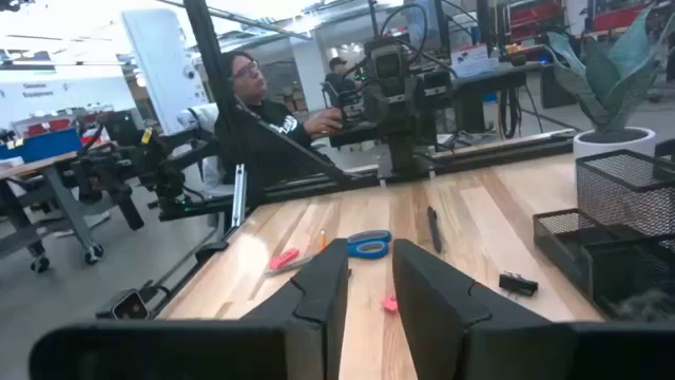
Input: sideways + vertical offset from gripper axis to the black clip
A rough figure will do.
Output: I'd say 7 inches to the right and 6 inches down.
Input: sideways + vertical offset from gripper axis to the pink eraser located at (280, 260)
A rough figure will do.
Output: I'd say 4 inches to the left and 9 inches down.
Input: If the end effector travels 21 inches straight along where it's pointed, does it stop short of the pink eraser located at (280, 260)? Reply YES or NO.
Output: NO.
